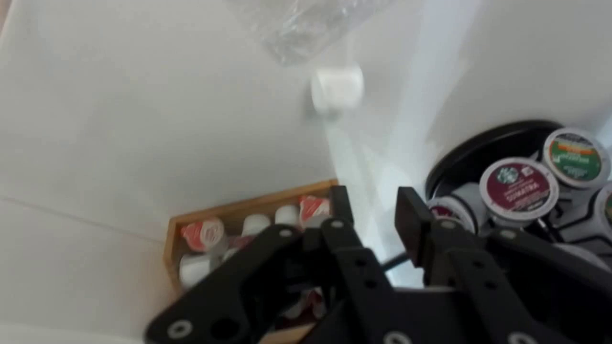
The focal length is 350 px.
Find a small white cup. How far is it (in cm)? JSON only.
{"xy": [339, 89], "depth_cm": 26.0}
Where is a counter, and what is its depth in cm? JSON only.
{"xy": [120, 120], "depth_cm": 25.5}
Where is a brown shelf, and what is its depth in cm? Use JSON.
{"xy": [257, 202], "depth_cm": 33.4}
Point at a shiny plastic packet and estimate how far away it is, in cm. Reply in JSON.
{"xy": [308, 28], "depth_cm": 22.3}
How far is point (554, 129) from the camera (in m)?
0.307
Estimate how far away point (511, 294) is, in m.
0.085
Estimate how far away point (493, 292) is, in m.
0.086
